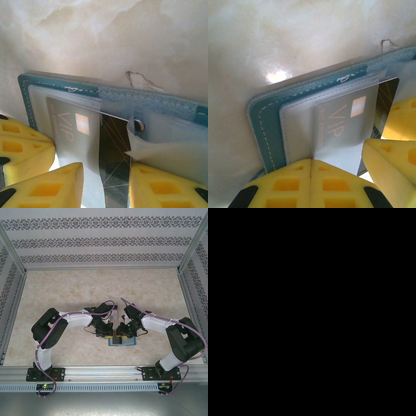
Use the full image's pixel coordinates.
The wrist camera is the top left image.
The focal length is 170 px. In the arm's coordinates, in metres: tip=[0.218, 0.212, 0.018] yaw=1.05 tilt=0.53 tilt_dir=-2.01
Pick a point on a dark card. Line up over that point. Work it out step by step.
Dark card: pixel (115, 143)
Going straight down, the gripper lands at: (105, 170)
Gap right in the picture ≈ 0.005 m
Gap up in the picture ≈ 0.020 m
Picture right, in the arm's axes = (cos(yaw), sin(yaw)) = (cos(1.05), sin(1.05)) = (0.498, 0.867)
Picture up, in the arm's axes = (-sin(yaw), cos(yaw)) = (-0.867, 0.498)
Move = gap right · picture right + gap up · picture up = 0.005 · (0.498, 0.867) + 0.020 · (-0.867, 0.498) = (-0.015, 0.014) m
New position = tip + move = (0.218, 0.212) + (-0.015, 0.014) = (0.203, 0.226) m
Distance to move = √((-0.015)² + 0.014²) = 0.021 m
Already lined up (within 0.02 m)? 0.021 ≥ 0.02, so no
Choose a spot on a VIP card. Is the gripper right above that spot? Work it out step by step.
VIP card: pixel (73, 125)
Going straight down, the gripper lands at: (105, 170)
Gap right in the picture ≈ -0.021 m
Gap up in the picture ≈ 0.021 m
Picture right, in the arm's axes = (cos(yaw), sin(yaw)) = (cos(1.05), sin(1.05)) = (0.498, 0.867)
Picture up, in the arm's axes = (-sin(yaw), cos(yaw)) = (-0.867, 0.498)
Move = gap right · picture right + gap up · picture up = -0.021 · (0.498, 0.867) + 0.021 · (-0.867, 0.498) = (-0.029, -0.008) m
New position = tip + move = (0.218, 0.212) + (-0.029, -0.008) = (0.189, 0.204) m
Distance to move = √((-0.029)² + (-0.008)²) = 0.030 m
Lined up (within 0.02 m)? 0.030 ≥ 0.02, so no
